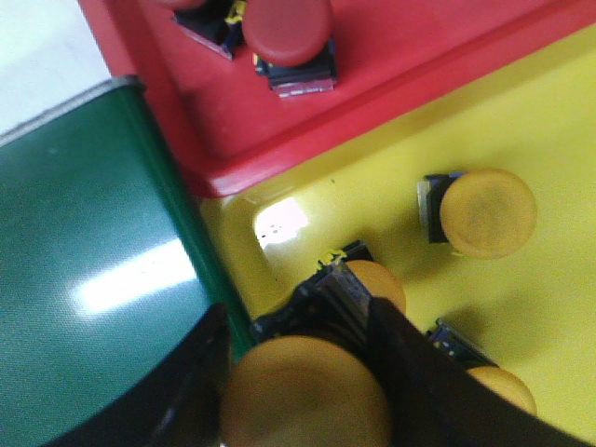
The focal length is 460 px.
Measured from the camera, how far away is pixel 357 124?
23.3 centimetres

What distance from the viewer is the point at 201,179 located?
0.778 feet

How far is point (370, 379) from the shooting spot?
0.093 meters

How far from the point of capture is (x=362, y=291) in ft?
0.393

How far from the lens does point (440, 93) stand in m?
0.229

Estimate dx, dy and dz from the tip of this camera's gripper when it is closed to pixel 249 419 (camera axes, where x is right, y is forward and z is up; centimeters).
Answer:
(-1.2, -2.9, -0.7)

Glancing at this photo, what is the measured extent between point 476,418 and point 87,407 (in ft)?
0.638

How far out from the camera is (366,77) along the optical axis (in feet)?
0.850

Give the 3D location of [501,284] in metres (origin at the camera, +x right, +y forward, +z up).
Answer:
(0.117, 0.262, -0.041)

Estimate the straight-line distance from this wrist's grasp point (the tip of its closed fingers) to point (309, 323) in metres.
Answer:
0.006

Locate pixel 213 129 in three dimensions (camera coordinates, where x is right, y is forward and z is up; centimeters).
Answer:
(-4.7, 26.6, 4.8)

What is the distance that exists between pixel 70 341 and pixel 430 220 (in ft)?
0.590

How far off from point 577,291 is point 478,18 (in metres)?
0.162

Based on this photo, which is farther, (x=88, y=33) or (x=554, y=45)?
(x=88, y=33)

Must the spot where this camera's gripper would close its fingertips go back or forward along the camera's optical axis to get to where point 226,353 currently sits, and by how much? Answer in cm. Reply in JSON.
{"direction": "back", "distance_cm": 1.7}

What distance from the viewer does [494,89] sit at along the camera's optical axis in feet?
0.812

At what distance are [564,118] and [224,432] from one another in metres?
0.251

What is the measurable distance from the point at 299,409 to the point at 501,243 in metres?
0.133

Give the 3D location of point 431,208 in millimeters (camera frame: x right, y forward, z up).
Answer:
(69, 231, 2)

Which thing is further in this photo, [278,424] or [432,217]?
[432,217]

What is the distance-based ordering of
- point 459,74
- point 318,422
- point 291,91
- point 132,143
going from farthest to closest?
point 291,91 > point 459,74 > point 132,143 > point 318,422

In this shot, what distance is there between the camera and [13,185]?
206 millimetres

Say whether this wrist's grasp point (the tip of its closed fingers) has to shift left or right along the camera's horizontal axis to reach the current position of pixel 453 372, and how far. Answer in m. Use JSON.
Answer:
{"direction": "right", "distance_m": 0.024}

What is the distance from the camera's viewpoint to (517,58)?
0.227 meters

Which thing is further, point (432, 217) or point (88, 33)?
point (88, 33)

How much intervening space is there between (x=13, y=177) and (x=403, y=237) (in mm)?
199

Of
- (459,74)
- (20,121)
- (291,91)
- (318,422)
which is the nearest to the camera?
(318,422)
